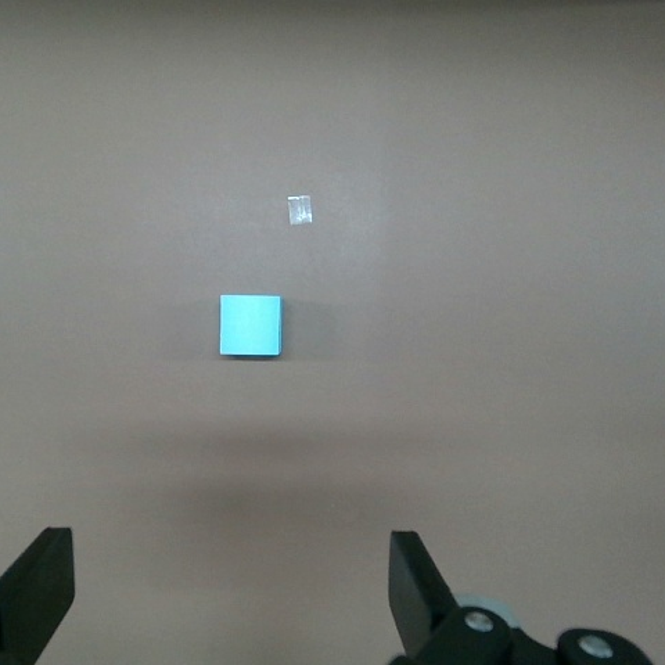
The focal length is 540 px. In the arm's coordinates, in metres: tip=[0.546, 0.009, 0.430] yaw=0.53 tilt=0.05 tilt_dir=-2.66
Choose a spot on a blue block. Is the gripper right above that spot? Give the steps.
Blue block: pixel (250, 317)
Spot straight below the gripper: (278, 360)
Error right in the image ~ -0.026 m
Error up in the image ~ 0.051 m
Image right, in the arm's axes = (cos(yaw), sin(yaw)) = (cos(0.53), sin(0.53)) = (0.863, 0.506)
Image up, in the arm's axes = (-sin(yaw), cos(yaw)) = (-0.506, 0.863)
Move = error right * image right + error up * image up = -0.026 * (0.863, 0.506) + 0.051 * (-0.506, 0.863) = (-0.048, 0.031) m
Target = tip + move = (0.546, 0.009) + (-0.048, 0.031) = (0.498, 0.040) m
Length of the move = sqrt((-0.048)**2 + 0.031**2) = 0.057 m
Lined up (within 0.02 m)? 0.057 >= 0.02, so no
